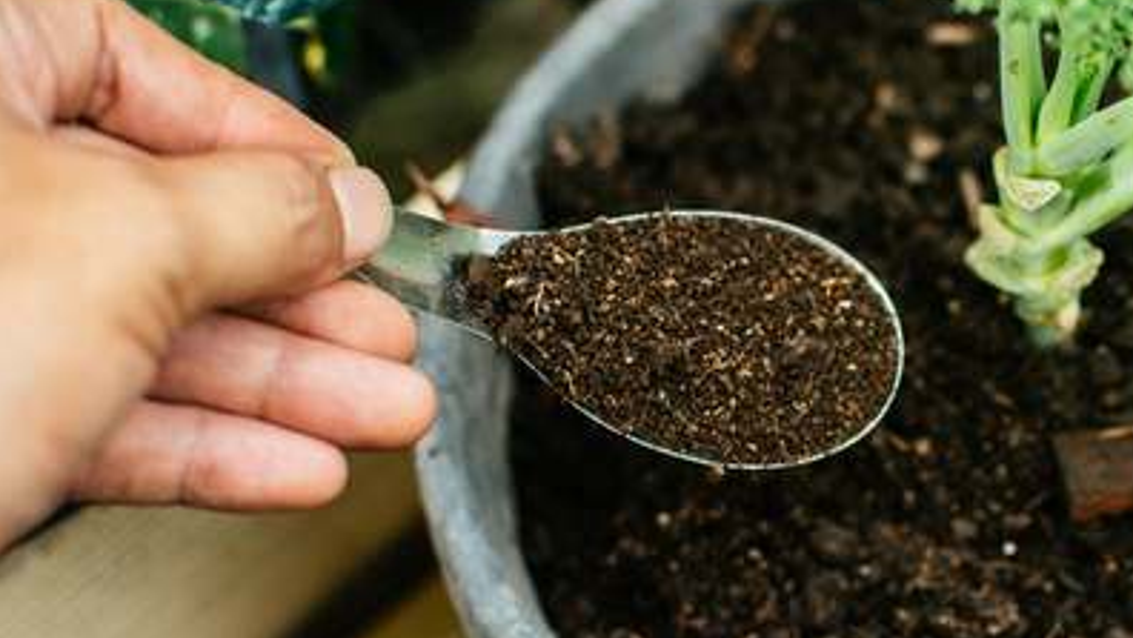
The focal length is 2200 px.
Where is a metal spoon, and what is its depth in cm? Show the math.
Location: (447, 296)
Edges: (367, 261), (894, 393)
Apparent size = sqrt((894 - 367)**2 + (393 - 261)**2) = 543 px
Physical size ~ 8.5 cm
Depth = focal length * physical size / apparent size = 2200 * 8.5 / 543 = 34.4 cm
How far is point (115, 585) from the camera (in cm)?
39.1
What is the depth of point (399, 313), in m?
0.348
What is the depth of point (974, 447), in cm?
36.9
